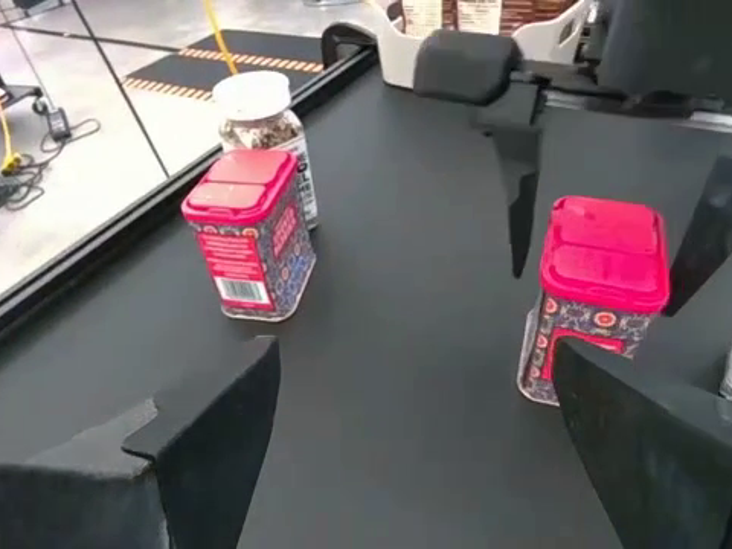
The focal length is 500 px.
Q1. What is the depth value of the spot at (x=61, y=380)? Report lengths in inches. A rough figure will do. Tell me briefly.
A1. The camera is 11 inches from the spot at (x=61, y=380).

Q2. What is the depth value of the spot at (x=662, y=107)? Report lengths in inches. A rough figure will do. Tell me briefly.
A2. The camera is 8 inches from the spot at (x=662, y=107).

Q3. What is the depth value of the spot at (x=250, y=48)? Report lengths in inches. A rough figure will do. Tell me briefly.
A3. The camera is 128 inches from the spot at (x=250, y=48).

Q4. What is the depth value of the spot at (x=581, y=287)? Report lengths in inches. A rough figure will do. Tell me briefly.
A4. The camera is 7 inches from the spot at (x=581, y=287).

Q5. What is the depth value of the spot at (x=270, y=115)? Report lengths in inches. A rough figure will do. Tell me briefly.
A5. The camera is 12 inches from the spot at (x=270, y=115).

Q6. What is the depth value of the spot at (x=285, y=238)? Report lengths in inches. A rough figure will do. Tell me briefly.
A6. The camera is 11 inches from the spot at (x=285, y=238).

